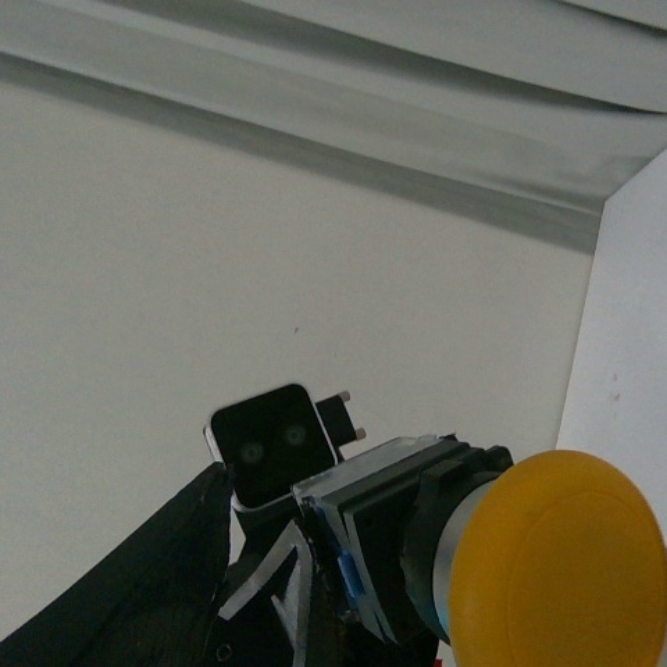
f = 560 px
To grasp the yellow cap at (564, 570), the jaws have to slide right.
